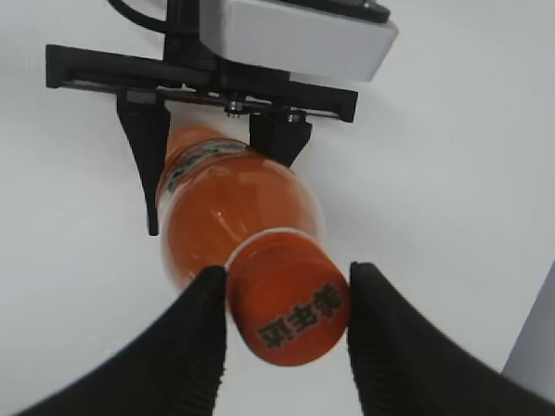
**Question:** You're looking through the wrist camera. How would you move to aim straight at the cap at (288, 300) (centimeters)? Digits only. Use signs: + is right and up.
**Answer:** (-0.1, 0.9)

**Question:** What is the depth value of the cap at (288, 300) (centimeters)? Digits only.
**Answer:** 10.7

